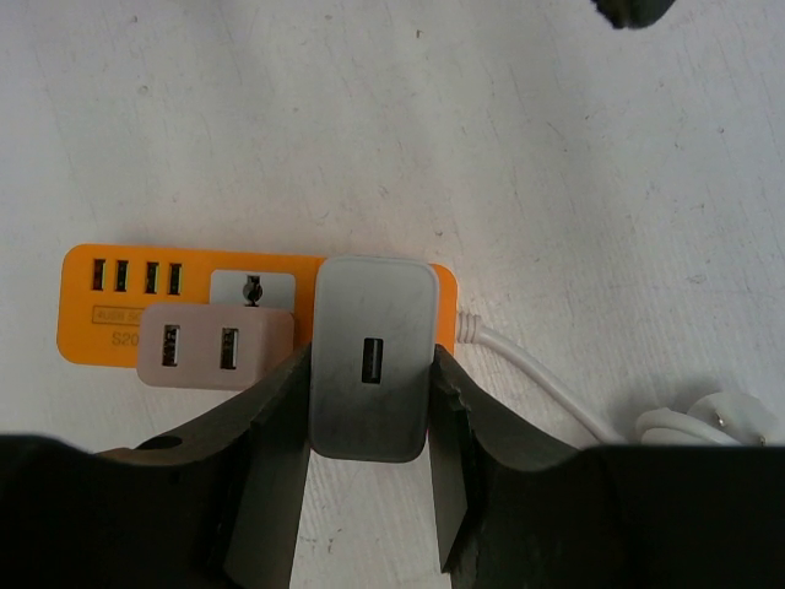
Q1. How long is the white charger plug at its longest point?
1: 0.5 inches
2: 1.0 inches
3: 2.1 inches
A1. 3

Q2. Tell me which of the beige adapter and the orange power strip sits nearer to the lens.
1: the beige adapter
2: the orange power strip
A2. 1

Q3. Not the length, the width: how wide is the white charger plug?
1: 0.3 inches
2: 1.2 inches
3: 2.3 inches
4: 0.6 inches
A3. 2

